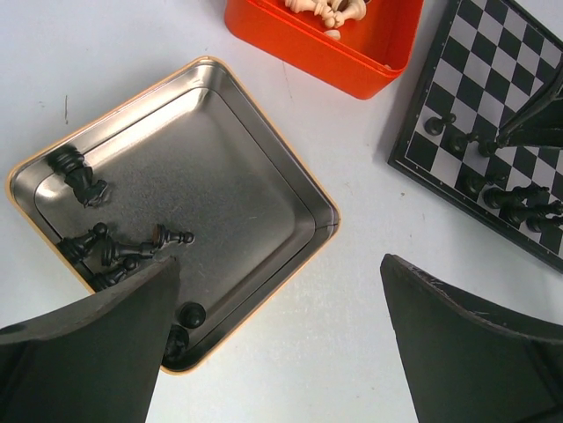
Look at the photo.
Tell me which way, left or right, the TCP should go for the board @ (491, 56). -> Should be right.
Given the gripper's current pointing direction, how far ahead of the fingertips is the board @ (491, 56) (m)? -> The board @ (491, 56) is 0.346 metres ahead.
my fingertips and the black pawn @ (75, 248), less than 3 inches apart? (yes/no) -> no
